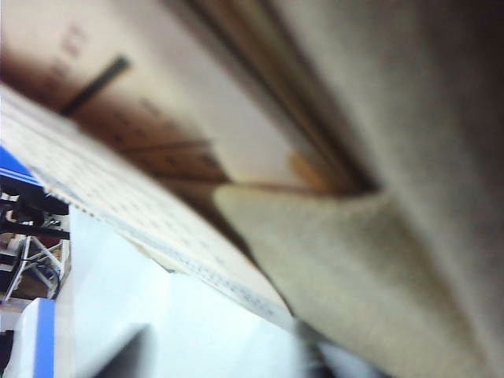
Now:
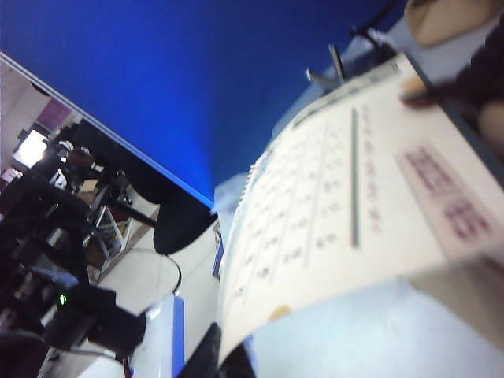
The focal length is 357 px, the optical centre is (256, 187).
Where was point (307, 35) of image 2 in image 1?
out of view
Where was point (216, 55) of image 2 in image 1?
out of view
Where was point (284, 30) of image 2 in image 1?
out of view
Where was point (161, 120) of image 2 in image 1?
out of view
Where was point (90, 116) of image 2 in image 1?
out of view
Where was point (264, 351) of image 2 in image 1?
[84, 322]
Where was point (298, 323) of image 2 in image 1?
[107, 277]
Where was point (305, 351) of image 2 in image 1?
[109, 305]
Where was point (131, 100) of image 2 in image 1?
out of view
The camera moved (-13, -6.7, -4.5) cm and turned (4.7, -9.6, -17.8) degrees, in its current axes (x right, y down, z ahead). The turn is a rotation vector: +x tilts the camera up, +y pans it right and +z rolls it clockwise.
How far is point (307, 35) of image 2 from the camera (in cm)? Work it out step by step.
Same point in image 1: out of view, so can't triangulate
Depth ≈ 51.1 cm
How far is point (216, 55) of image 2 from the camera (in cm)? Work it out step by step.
Same point in image 1: out of view, so can't triangulate
Depth ≈ 50.2 cm
